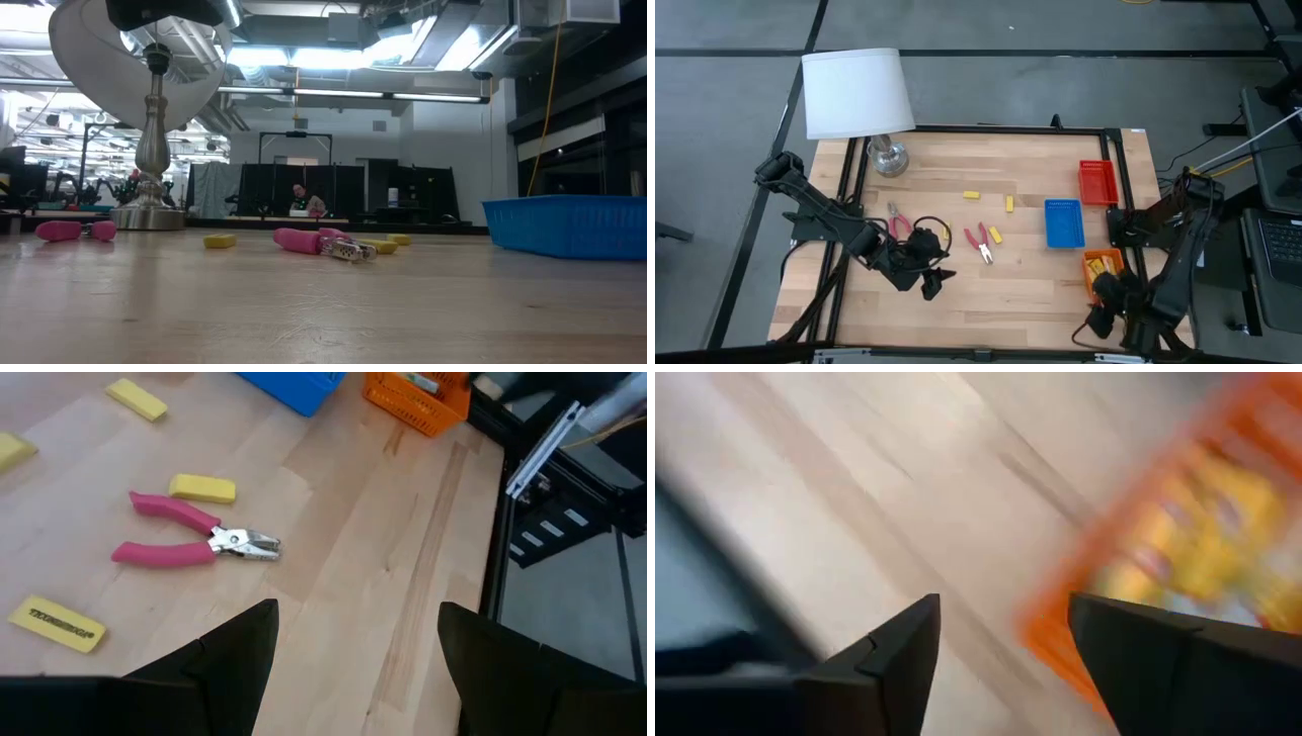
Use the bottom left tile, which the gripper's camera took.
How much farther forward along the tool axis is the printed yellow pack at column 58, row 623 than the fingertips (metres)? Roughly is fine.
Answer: Close to 0.10 m.
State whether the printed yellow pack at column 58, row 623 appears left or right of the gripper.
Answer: From what I can see, left.
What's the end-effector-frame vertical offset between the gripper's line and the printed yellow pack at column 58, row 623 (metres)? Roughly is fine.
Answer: Move 0.07 m down.
